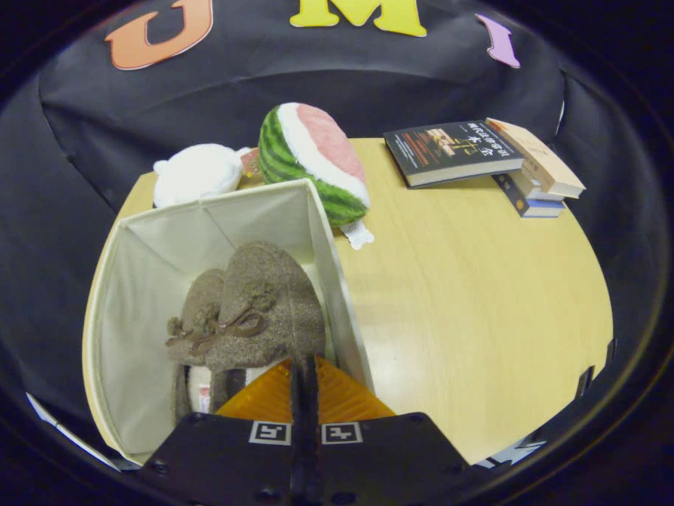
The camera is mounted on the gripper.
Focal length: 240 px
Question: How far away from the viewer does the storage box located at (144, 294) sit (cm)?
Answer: Around 18.5 centimeters.

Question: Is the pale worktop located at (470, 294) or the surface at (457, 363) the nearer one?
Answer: The surface at (457, 363), by the look of it.

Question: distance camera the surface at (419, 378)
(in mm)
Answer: Somewhere near 228 millimeters.

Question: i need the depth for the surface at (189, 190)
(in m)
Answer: Somewhere near 0.283 meters.

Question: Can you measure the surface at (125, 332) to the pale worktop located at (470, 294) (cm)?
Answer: 40.9 centimeters or so.

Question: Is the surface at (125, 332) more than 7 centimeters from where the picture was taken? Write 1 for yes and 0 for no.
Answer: 1

